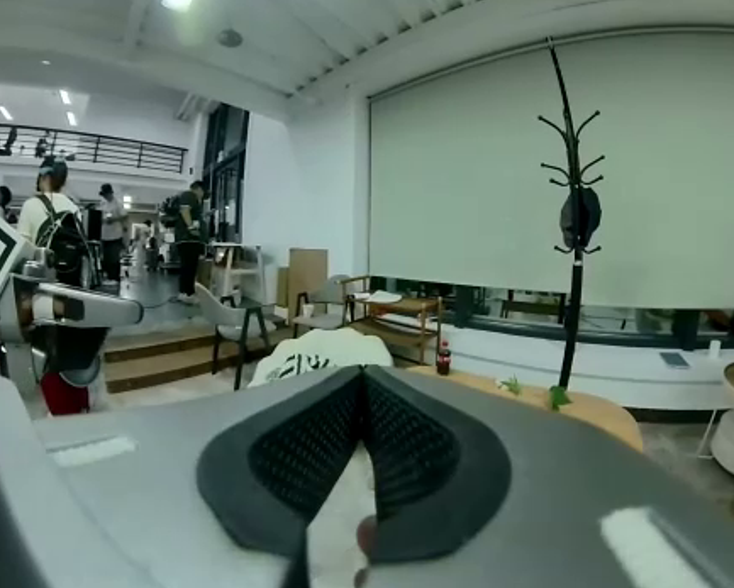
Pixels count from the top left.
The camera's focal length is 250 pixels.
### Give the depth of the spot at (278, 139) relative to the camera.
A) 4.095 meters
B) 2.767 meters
B

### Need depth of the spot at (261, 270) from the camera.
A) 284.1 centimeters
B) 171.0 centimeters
A

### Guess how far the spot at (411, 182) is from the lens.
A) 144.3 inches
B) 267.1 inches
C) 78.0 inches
C

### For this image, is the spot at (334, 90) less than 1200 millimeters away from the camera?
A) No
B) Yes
A

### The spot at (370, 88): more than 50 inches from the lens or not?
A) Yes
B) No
A

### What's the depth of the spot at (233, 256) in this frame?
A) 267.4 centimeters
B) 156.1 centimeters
A

